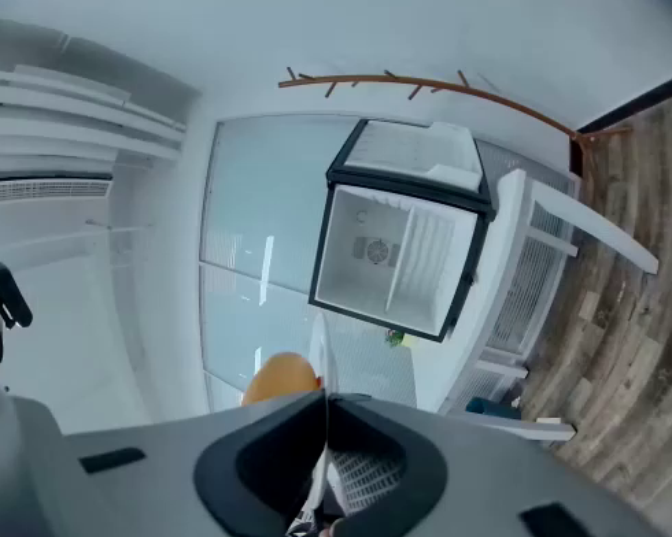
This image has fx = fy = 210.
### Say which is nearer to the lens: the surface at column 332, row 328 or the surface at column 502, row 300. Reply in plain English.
For the surface at column 332, row 328 versus the surface at column 502, row 300, closer to the camera is the surface at column 502, row 300.

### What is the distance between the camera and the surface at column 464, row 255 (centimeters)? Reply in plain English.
The range from the camera to the surface at column 464, row 255 is 52.7 centimeters.

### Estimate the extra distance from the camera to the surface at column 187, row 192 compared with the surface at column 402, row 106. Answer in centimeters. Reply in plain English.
Behind the surface at column 402, row 106, at a greater camera distance, sits the surface at column 187, row 192, by 43.1 centimeters.

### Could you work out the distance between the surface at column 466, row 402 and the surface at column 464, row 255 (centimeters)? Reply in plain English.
Straight-line distance, the surface at column 466, row 402 to the surface at column 464, row 255: 107.0 centimeters.

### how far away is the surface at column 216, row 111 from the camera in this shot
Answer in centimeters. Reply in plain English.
From the lens, the surface at column 216, row 111 is about 117.5 centimeters away.

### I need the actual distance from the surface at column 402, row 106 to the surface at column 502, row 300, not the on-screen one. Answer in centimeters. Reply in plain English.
The vector from the surface at column 402, row 106 to the surface at column 502, row 300 has a length of 101.8 centimeters.

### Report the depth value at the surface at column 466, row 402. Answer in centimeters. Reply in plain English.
The distance from the camera to the surface at column 466, row 402 is 100.5 centimeters.

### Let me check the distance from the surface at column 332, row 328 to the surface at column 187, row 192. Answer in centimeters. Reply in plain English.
In the real scene, the surface at column 332, row 328 and the surface at column 187, row 192 are separated by 147.1 centimeters, point to point.

